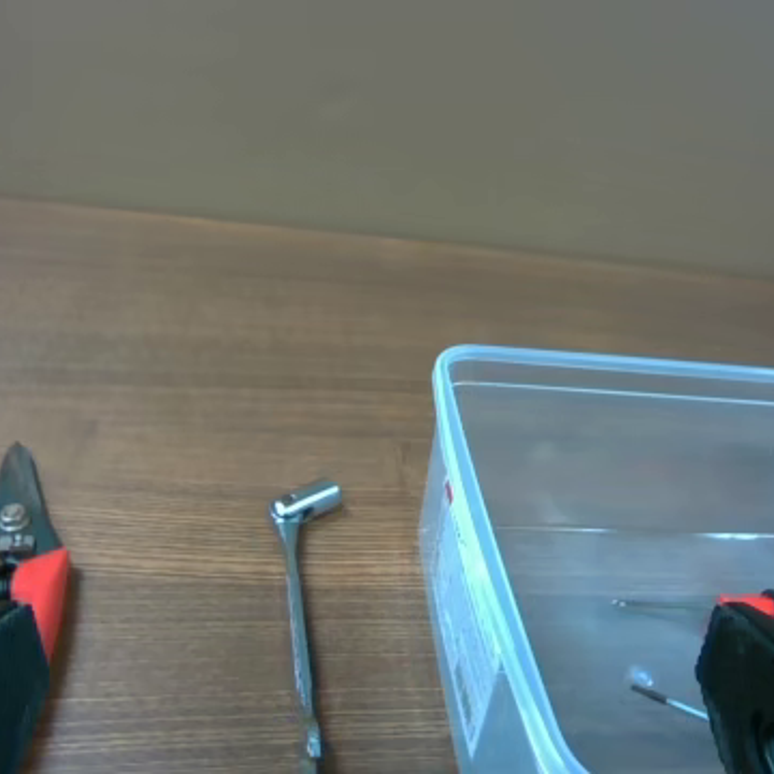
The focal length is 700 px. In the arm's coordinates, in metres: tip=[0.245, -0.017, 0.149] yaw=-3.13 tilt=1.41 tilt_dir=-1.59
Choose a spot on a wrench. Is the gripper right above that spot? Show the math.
Wrench: at (317, 497)
Spot straight below the gripper: below the picture
Error right in the picture ~ -0.005 m
Error up in the picture ~ 0.179 m
Picture right, in the arm's axes = (cos(yaw), sin(yaw)) = (cos(-3.13), sin(-3.13)) = (-1.000, -0.012)
Picture up, in the arm's axes = (-sin(yaw), cos(yaw)) = (0.012, -1.000)
Move = error right * picture right + error up * picture up = -0.005 * (-1.000, -0.012) + 0.179 * (0.012, -1.000) = (0.007, -0.179) m
Goal = tip + move = (0.245, -0.017) + (0.007, -0.179) = (0.252, -0.196) m
Length of the move = sqrt(0.007**2 + (-0.179)**2) = 0.179 m
Lined up (within 0.02 m)? 0.179 >= 0.02, so no
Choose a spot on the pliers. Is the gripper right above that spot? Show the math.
Pliers: at (16, 566)
Spot straight below the gripper: below the picture
Error right in the picture ~ -0.121 m
Error up in the picture ~ 0.124 m
Picture right, in the arm's axes = (cos(yaw), sin(yaw)) = (cos(-3.13), sin(-3.13)) = (-1.000, -0.012)
Picture up, in the arm's axes = (-sin(yaw), cos(yaw)) = (0.012, -1.000)
Move = error right * picture right + error up * picture up = -0.121 * (-1.000, -0.012) + 0.124 * (0.012, -1.000) = (0.122, -0.123) m
Goal = tip + move = (0.245, -0.017) + (0.122, -0.123) = (0.367, -0.140) m
Length of the move = sqrt(0.122**2 + (-0.123)**2) = 0.173 m
Lined up (within 0.02 m)? 0.173 >= 0.02, so no
